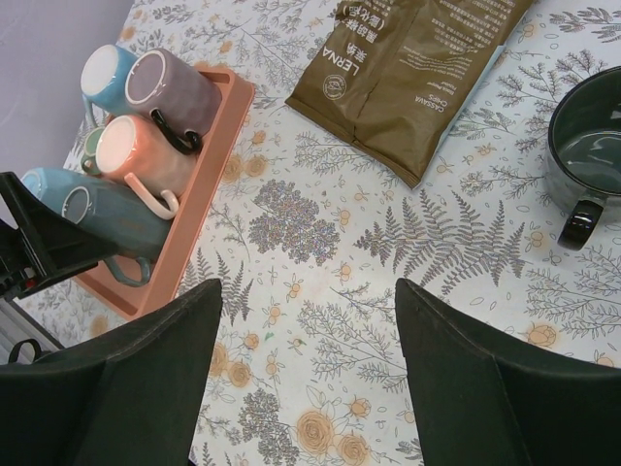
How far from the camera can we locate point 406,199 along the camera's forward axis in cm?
38.6

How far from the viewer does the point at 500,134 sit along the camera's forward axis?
358 millimetres

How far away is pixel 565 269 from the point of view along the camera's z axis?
0.313 m

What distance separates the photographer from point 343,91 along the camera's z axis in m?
0.395

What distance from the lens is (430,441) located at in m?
0.105

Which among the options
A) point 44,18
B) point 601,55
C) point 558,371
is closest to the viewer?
point 558,371

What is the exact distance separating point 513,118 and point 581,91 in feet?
0.317

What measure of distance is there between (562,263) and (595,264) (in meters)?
0.023

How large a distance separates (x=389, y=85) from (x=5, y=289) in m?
0.411

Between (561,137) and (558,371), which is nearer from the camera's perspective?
(558,371)

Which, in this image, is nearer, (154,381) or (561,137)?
(154,381)

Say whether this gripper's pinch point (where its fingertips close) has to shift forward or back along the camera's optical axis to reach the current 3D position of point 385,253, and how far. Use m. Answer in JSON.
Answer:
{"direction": "forward", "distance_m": 0.234}

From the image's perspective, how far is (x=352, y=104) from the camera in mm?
394

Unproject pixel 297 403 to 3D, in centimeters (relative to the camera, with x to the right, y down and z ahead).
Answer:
(-1.4, 17.1, 39.2)

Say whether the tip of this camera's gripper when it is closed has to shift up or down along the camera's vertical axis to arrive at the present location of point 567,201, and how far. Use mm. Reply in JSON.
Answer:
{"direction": "up", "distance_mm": 47}

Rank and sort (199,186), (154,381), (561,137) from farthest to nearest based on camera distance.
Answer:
(199,186) > (561,137) > (154,381)

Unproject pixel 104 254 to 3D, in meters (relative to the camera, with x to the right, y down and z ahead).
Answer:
(-0.218, 0.018, 0.399)

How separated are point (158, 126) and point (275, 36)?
204 millimetres

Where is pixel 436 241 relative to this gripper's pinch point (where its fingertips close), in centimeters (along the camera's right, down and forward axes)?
(12.1, -1.5, 21.5)

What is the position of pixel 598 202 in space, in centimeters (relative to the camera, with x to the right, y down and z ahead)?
(18.8, -2.3, 24.6)

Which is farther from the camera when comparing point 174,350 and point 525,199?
point 525,199

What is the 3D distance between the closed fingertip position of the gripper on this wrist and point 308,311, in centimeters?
26.6

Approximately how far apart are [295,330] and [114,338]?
0.332 metres

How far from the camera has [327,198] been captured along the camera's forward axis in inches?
16.78

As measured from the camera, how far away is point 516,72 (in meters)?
0.363

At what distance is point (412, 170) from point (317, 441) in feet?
0.925

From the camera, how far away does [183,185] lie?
0.494 metres
